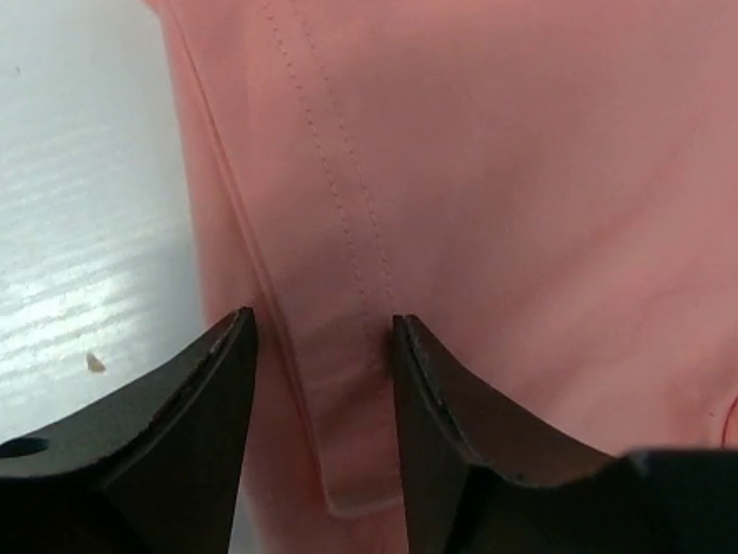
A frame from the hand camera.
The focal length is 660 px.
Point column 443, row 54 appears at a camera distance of 5.3 inches.
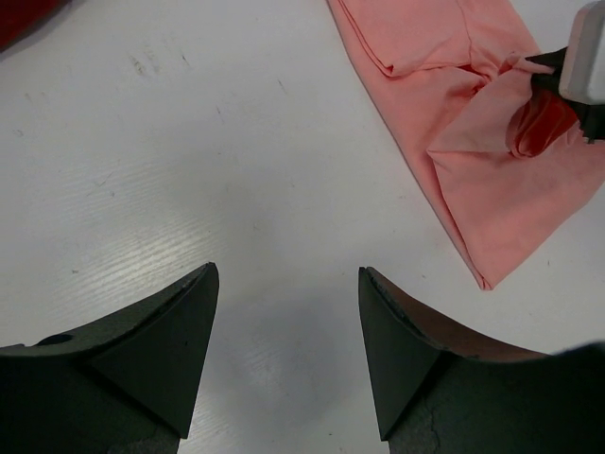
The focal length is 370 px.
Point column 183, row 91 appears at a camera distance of 12.4 inches.
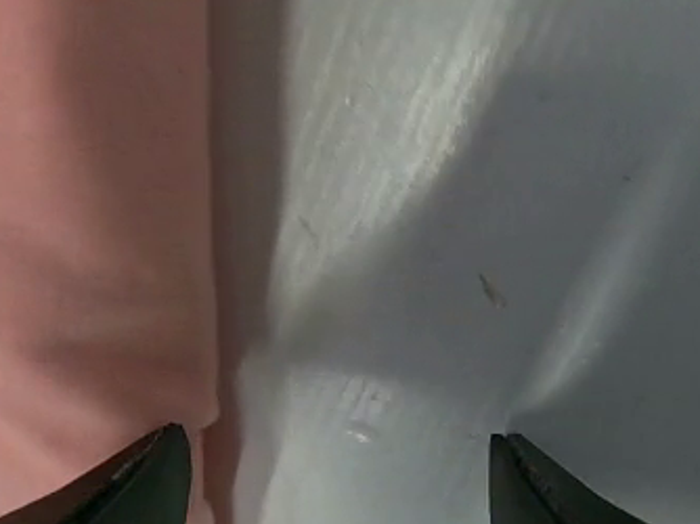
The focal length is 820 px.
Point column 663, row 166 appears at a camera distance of 4.8 inches.
